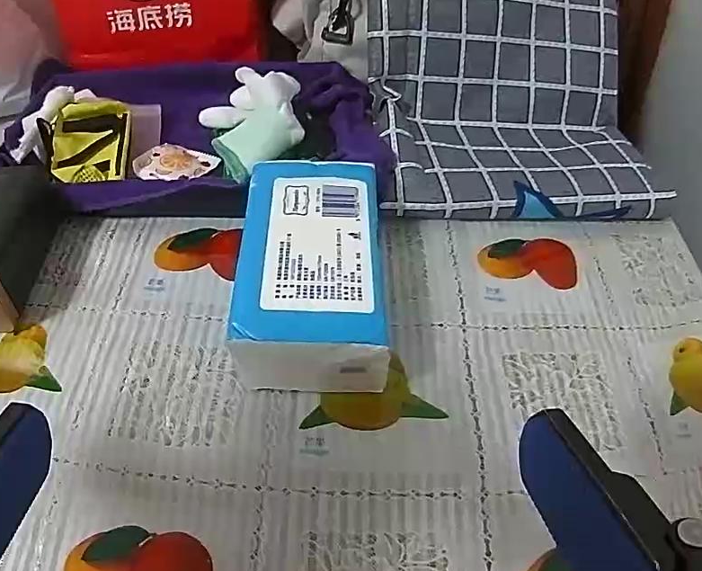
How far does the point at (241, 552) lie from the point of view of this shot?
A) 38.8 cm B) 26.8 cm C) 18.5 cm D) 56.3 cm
B) 26.8 cm
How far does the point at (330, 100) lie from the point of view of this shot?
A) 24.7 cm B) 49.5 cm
B) 49.5 cm
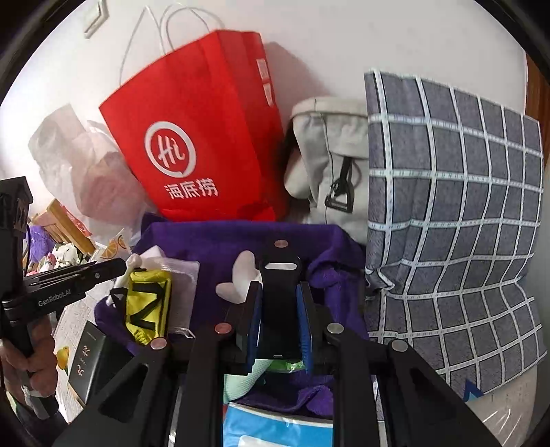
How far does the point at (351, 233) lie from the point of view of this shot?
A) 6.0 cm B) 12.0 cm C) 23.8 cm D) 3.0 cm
C) 23.8 cm
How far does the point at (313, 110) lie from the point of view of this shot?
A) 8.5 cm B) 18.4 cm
B) 18.4 cm
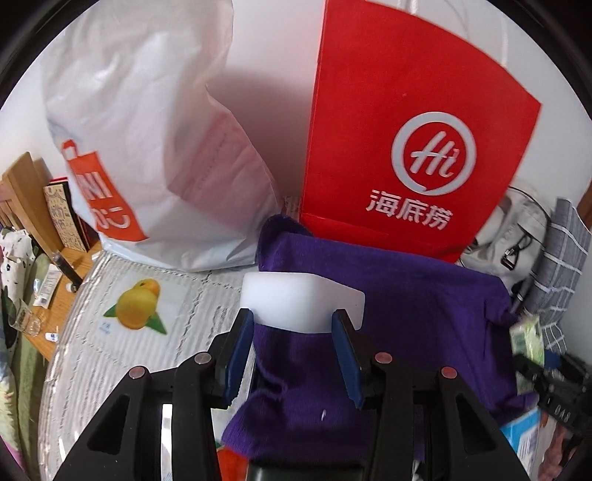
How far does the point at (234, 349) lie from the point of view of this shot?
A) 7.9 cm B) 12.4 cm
A) 7.9 cm
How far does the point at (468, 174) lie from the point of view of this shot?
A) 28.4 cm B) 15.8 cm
B) 15.8 cm
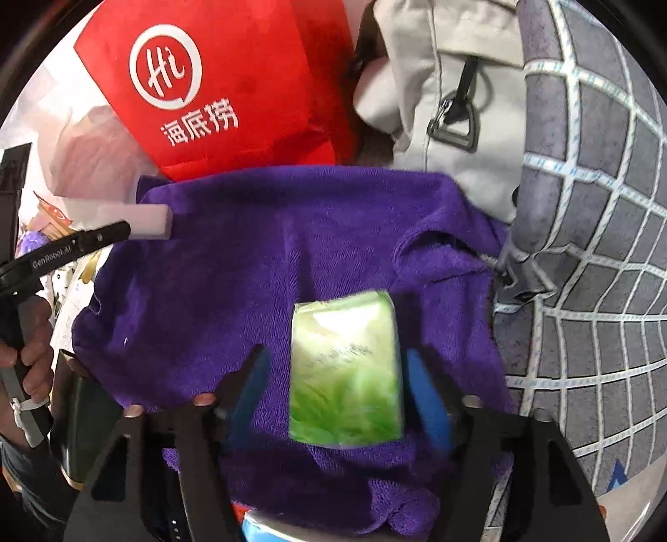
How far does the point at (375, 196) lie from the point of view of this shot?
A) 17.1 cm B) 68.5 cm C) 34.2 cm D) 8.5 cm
A) 17.1 cm
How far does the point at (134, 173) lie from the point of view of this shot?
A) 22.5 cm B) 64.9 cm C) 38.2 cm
A) 22.5 cm
